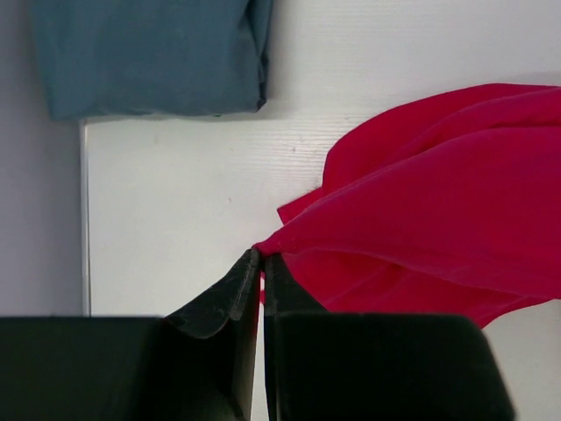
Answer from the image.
- hey which is further back, the point at [167, 80] or the point at [32, 108]
= point at [32, 108]
- From where this photo was taken, how far away is the point at [458, 304], in centimeters? Digits only.
= 30.3
- depth of the point at [82, 32]
Answer in centimeters. Digits only.
= 34.0
- Kindly provide the distance between the point at [82, 32] and the point at [32, 108]. Answer in centimeters. Digits only.
= 13.6
- What is the depth value of the point at [139, 176], in centimeters? Digits only.
= 40.7
- The point at [139, 176] and the point at [458, 304]: distance, in centimeters? Digits only.
= 36.4
- how far between the point at [167, 80] and the point at [197, 141]
Answer in centimeters. Digits only.
= 8.7
- What's the camera depth reading for the point at [197, 141], in centimeters? Digits only.
= 37.8
